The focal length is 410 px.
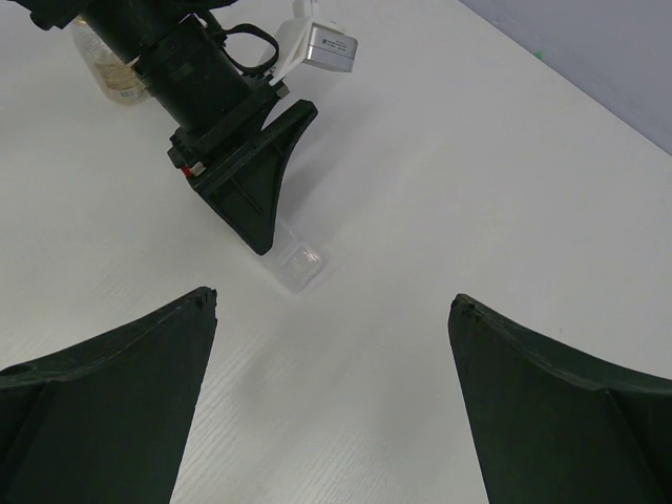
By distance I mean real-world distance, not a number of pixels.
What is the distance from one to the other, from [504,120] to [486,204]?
0.374ft

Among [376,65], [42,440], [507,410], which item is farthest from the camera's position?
[376,65]

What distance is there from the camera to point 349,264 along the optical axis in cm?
38.5

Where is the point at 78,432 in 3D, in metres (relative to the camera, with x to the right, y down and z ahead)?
(-0.047, 0.033, 0.074)

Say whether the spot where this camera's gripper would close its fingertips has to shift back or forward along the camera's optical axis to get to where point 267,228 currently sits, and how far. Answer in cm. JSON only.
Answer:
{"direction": "forward", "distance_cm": 17.2}

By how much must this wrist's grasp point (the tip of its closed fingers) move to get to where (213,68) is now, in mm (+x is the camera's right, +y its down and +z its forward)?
(-77, -136, 115)

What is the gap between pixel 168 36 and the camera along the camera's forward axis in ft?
0.804

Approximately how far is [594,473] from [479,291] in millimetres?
345

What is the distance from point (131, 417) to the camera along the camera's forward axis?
0.093 metres

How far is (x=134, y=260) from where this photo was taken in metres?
0.357

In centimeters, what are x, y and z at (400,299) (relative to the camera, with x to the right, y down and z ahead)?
(5.8, 4.5, 38.1)

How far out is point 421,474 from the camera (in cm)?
33.7

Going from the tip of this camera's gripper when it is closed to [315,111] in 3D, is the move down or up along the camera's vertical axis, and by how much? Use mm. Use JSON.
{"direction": "up", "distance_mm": 114}

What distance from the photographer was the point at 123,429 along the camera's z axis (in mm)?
89

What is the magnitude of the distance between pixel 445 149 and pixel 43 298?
0.403 metres

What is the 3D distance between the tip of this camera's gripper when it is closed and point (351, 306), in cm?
22.6

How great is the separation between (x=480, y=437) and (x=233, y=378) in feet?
0.862

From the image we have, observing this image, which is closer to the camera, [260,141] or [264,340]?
[260,141]

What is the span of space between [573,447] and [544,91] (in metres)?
0.523

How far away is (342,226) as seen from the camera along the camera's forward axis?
39.6 centimetres

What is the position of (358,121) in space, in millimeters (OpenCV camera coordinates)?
(22, -139, 437)

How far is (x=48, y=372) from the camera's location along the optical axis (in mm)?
75

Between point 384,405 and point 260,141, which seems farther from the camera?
point 384,405

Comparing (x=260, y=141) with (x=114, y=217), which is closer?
(x=260, y=141)

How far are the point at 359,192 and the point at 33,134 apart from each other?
0.312m

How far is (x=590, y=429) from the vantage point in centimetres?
6.3

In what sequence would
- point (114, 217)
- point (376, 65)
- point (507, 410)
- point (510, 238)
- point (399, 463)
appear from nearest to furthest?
1. point (507, 410)
2. point (399, 463)
3. point (114, 217)
4. point (510, 238)
5. point (376, 65)
